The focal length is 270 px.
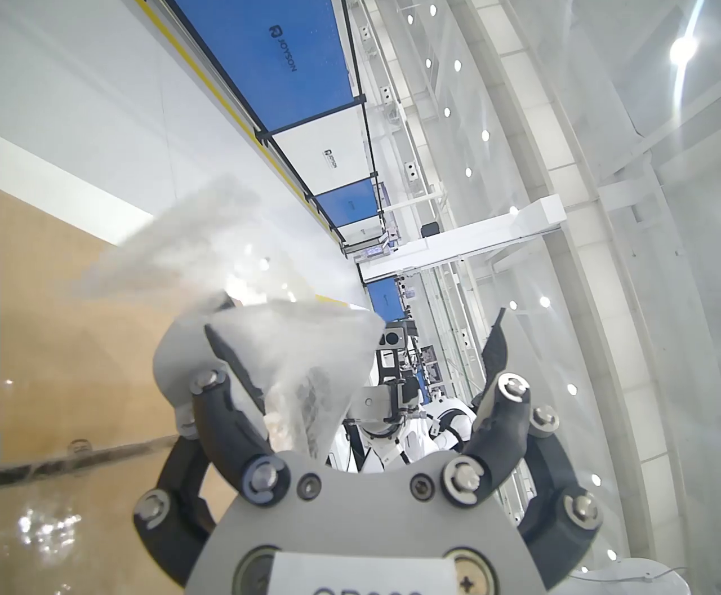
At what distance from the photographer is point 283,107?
2417 mm

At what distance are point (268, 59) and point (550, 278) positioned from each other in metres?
8.26

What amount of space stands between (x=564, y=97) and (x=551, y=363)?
7152 millimetres

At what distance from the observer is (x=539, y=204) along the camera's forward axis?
6.33 meters

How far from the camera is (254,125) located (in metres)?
2.56

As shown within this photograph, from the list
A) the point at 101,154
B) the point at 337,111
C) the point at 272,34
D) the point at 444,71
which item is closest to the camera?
the point at 101,154

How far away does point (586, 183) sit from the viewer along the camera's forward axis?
629.9cm

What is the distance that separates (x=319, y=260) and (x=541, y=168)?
6271 millimetres

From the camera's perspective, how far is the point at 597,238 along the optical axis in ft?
20.70

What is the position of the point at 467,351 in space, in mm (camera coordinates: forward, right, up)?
(9138, 3410, -1863)

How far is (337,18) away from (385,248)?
218.54 inches

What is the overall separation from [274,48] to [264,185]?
1077 millimetres

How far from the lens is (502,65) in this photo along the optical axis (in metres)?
6.42

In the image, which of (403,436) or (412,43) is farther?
(412,43)

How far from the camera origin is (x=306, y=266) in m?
3.33

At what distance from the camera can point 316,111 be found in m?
2.55

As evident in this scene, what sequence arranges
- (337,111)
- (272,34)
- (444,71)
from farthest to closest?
(444,71) → (337,111) → (272,34)

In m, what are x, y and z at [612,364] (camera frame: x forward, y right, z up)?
(6.303, 6.036, -1.673)

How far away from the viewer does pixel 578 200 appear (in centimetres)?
633.1

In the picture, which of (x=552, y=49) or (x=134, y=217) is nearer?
(x=134, y=217)

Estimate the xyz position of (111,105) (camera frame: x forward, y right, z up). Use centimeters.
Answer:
(102.6, -107.2, 80.0)

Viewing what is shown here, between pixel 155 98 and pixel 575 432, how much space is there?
10.57 m

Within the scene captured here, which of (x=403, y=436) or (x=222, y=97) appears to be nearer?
(x=403, y=436)
